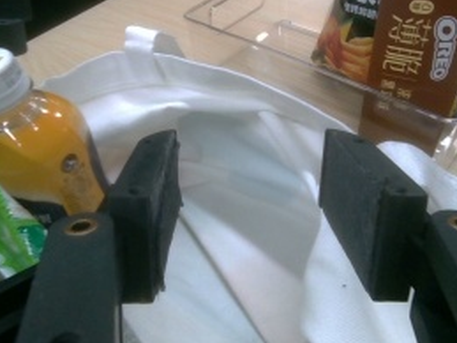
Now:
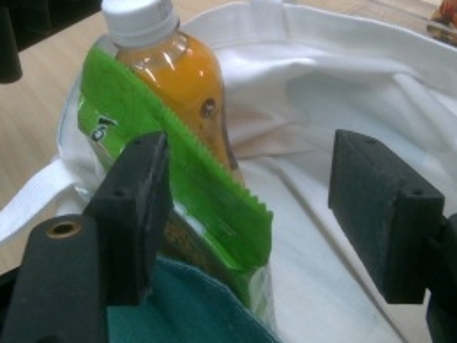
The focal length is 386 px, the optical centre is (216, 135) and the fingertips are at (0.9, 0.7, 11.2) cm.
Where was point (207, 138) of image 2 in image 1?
[68, 193]
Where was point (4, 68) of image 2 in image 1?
out of view
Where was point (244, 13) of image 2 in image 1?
[123, 61]
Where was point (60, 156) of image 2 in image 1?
out of view
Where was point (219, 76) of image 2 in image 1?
[82, 131]
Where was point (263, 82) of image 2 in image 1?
[145, 125]
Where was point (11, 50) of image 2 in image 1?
out of view
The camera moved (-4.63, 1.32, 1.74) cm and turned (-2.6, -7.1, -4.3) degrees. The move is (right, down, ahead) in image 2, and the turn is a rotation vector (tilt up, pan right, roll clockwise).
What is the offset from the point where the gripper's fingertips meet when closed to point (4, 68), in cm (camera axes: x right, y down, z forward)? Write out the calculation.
Match in image 1: out of view, so can't triangulate
Depth ~ 28.3 cm
Right of the camera ~ -15.7 cm
Down from the camera ~ -5.0 cm
From the fingertips = (right, down, depth) - fingertips = (-15.7, -5.0, 28.3) - (0.9, 0.7, 11.2) = (-16.6, -5.7, 17.1) cm
Between the fingers? no
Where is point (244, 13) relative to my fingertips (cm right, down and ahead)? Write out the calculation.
Match in image 1: (123, 61)
Lens distortion: small
With the camera's turn undone = (123, 61) rotated by (2.6, 7.1, 4.3) degrees = (178, 39)
Disparity in x = 178 - 244 = -66 px
Pixels from centre = 178 - 216 = -38 px
Depth = (focal length * move right - pixels from centre * move ahead) / disparity = (386 * (-4.63) - (-38) * 1.74) / (-66) = (-1787.18 - (-66.12)) / (-66) = -1721.06 / (-66) = 26.1 cm
Right of the camera = (x - centre x) * depth / focal length = (244 - 216) * 26.1 / 386 = 1.9 cm
Down from the camera = (y - centre y) * depth / focal length = (13 - 135) * 26.1 / 386 = -8.2 cm
From the fingertips = (right, down, depth) - fingertips = (1.9, -8.2, 26.1) - (0.9, 0.7, 11.2) = (1.0, -8.9, 14.9) cm
Between the fingers? no
